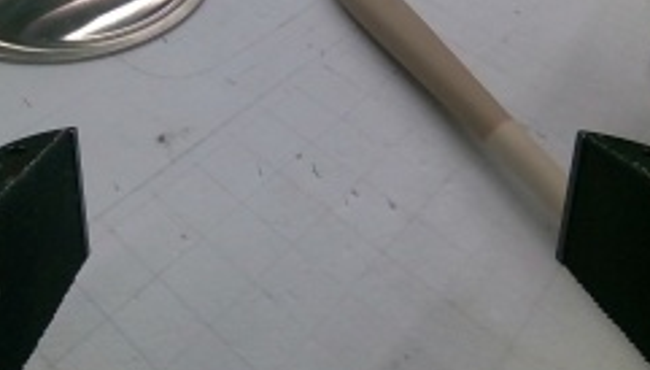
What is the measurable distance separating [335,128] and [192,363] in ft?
0.351

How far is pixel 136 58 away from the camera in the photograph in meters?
0.241

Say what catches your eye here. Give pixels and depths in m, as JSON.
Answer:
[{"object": "pale handle", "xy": [427, 63], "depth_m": 0.254}]

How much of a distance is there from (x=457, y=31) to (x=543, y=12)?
2.17 inches

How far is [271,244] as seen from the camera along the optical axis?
19.8cm

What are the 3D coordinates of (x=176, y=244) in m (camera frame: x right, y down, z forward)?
(-0.049, 0.020, 0.192)

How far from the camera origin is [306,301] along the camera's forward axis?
0.618 feet

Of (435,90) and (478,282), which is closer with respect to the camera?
(478,282)

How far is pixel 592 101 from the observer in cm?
26.9

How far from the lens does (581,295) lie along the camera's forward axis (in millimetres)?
207

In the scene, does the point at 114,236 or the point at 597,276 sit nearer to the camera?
the point at 597,276

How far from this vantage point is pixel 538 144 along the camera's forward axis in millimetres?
241

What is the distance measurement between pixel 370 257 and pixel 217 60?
110 millimetres

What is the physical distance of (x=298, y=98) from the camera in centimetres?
24.2

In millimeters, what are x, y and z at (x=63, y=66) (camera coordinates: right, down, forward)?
(-110, -49, 232)

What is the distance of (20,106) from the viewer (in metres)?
0.216

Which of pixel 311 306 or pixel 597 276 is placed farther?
pixel 311 306

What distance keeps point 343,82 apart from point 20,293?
0.634 ft
